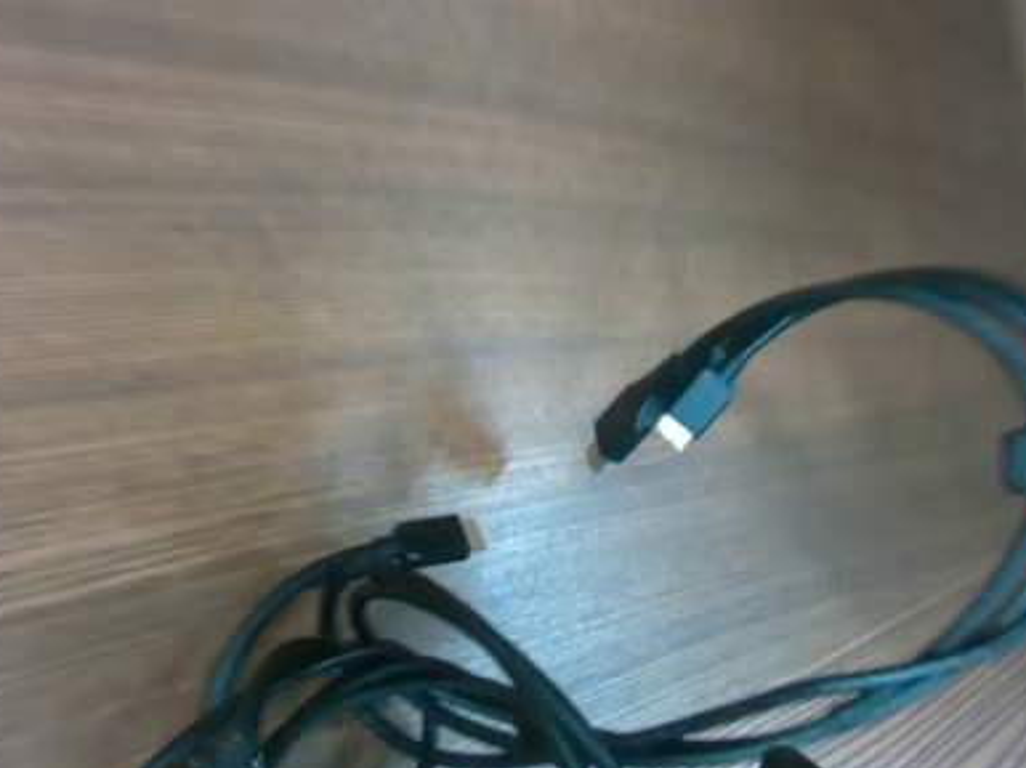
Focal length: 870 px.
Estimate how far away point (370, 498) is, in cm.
28.8
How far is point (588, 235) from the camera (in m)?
0.374
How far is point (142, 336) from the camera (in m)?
0.247
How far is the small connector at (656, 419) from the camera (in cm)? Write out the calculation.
Physical span ≈ 2.7 cm
Opposite edges: (629, 386), (681, 449)
Apparent span = sqrt((681 - 629)^2 + (449 - 386)^2) = 82 px
Depth = focal length * physical span / apparent span = 870 * 2.7 / 82 = 28.6 cm
